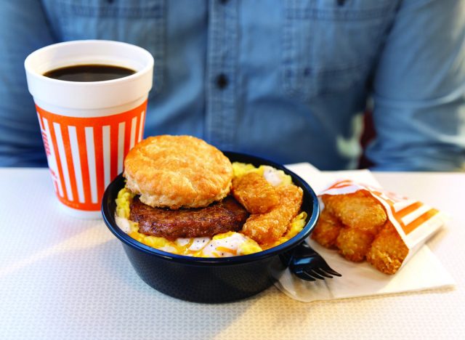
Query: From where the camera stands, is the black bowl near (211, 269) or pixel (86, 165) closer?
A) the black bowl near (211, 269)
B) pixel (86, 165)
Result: A) the black bowl near (211, 269)
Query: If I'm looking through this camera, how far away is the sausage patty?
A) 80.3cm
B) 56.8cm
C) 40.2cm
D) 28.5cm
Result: B) 56.8cm
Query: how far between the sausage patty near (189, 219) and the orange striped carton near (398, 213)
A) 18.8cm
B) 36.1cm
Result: A) 18.8cm
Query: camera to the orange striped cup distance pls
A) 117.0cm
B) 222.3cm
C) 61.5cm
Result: C) 61.5cm
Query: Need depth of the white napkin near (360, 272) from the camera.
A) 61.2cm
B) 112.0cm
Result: A) 61.2cm
